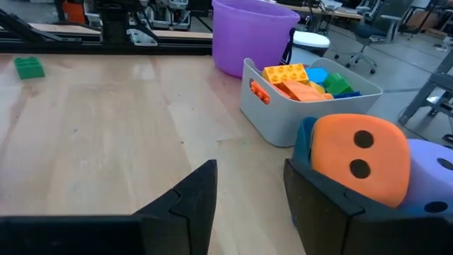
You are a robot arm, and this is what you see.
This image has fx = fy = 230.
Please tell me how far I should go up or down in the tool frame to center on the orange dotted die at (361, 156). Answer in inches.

1.5 inches down

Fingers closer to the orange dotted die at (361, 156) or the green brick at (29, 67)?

the orange dotted die

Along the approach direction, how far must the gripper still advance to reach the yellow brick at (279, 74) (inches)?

about 10.2 inches

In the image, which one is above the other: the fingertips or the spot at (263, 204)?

the fingertips

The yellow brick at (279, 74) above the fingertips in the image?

yes

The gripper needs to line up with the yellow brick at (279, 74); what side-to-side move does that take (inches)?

2.6 inches right

